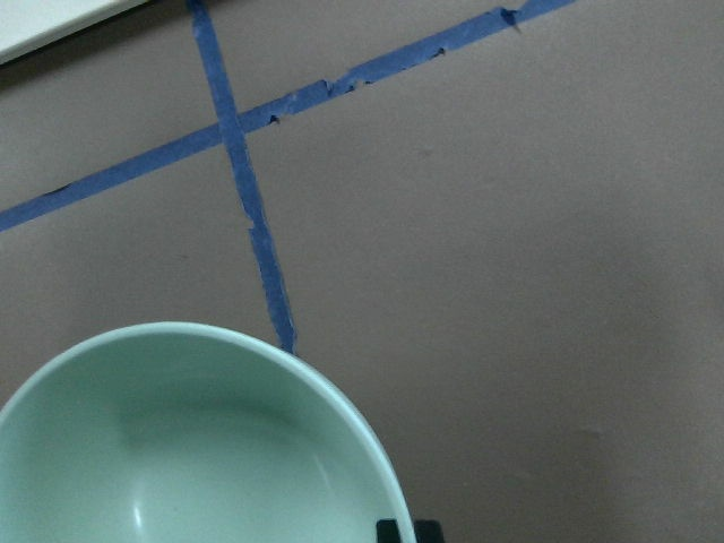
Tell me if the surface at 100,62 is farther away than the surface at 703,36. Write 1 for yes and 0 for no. 1
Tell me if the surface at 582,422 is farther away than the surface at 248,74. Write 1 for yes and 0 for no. 0
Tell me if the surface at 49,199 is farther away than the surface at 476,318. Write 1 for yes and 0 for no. 1
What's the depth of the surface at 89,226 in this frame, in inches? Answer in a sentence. The depth is 9.7 inches.
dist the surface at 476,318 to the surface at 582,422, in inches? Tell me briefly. Best guess: 2.1 inches.
